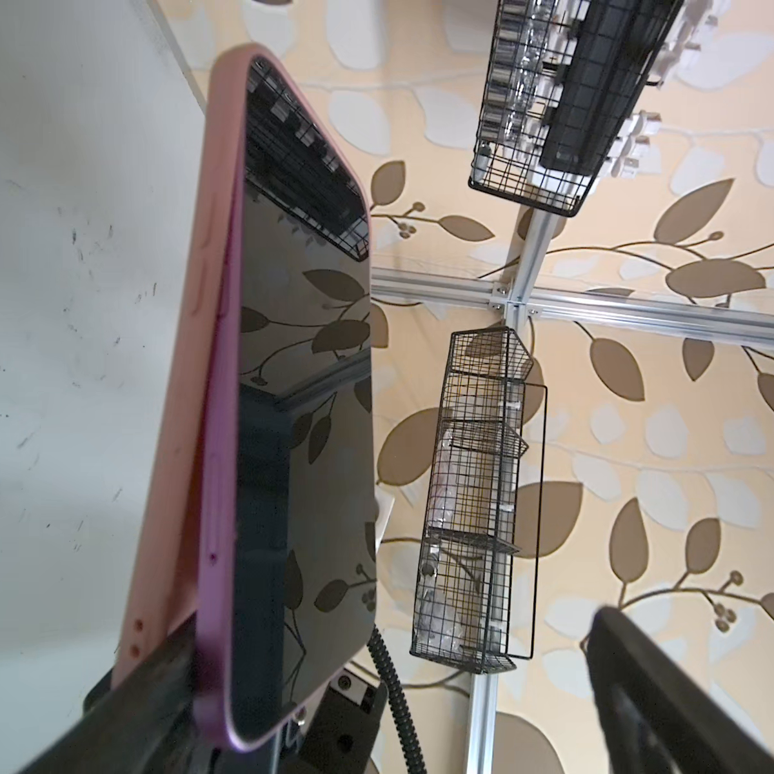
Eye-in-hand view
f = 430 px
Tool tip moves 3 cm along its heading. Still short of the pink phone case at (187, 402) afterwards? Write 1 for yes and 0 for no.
0
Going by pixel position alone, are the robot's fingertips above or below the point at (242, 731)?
above
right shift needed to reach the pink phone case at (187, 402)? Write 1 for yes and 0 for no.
0
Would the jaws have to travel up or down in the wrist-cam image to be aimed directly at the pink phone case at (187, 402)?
up
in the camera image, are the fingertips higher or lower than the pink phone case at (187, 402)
lower
